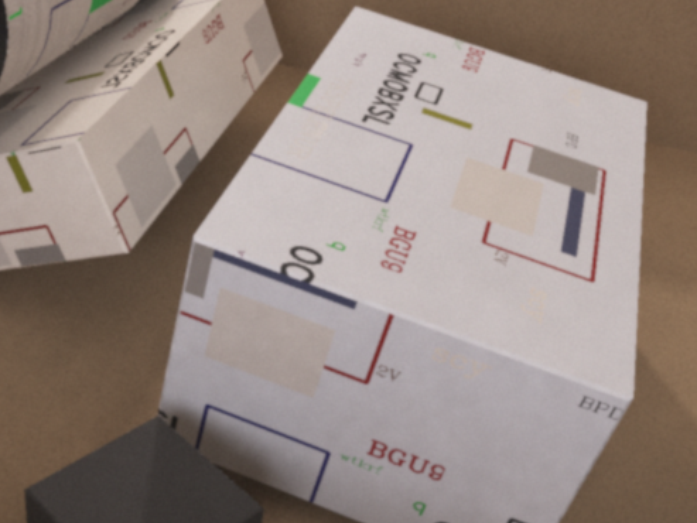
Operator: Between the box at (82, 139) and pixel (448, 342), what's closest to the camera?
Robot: Pixel (448, 342).
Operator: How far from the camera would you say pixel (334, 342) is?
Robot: Roughly 0.247 m.
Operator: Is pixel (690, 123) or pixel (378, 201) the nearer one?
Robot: Pixel (378, 201).
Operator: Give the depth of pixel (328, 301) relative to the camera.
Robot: Roughly 0.241 m.
